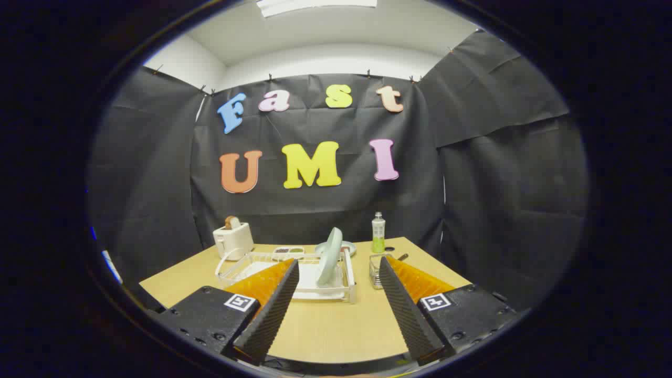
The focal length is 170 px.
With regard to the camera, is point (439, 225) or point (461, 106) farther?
point (439, 225)

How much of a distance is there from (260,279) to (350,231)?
0.93m

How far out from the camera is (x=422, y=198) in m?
1.00

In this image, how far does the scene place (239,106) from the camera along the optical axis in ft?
3.01

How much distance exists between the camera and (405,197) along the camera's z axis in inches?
39.83

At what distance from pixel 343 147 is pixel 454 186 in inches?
29.99

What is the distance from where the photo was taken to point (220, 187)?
2.978 feet

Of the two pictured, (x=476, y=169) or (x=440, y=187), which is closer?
(x=476, y=169)

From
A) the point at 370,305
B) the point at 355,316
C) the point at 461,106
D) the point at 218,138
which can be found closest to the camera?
the point at 355,316

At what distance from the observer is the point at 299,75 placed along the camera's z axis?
981mm

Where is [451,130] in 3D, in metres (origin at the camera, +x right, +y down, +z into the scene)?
(0.704, -0.452, 0.830)

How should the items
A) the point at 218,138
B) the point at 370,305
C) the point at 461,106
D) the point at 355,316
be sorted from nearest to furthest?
the point at 355,316 → the point at 370,305 → the point at 461,106 → the point at 218,138

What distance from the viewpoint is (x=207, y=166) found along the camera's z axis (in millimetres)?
883

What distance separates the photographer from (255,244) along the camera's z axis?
2.745 feet

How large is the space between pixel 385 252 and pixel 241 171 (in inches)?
38.38

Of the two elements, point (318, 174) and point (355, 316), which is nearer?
point (355, 316)

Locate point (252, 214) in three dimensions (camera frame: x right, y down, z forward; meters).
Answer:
(-0.546, 0.156, 0.943)

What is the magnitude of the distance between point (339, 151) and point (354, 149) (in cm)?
9.0

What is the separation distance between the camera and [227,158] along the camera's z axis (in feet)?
3.00

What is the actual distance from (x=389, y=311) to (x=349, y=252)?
0.43 metres

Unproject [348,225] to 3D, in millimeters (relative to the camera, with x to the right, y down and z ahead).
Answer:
(48, 223, 998)

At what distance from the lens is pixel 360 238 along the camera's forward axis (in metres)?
1.00

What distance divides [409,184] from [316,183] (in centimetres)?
58.4
